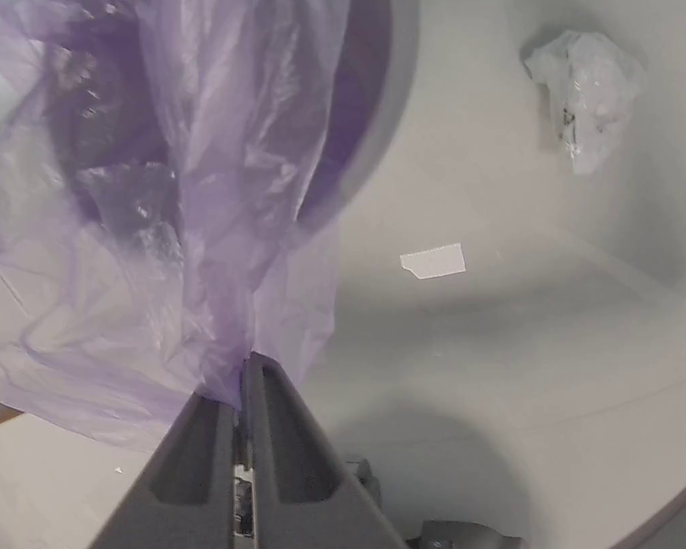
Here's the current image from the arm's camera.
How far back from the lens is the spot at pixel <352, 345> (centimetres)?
Roughly 42.0 cm.
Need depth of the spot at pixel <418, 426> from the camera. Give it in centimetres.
Roughly 43.4 cm.
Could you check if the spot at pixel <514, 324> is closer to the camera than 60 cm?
Yes.
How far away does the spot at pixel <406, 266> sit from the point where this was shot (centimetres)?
Roughly 37.8 cm.
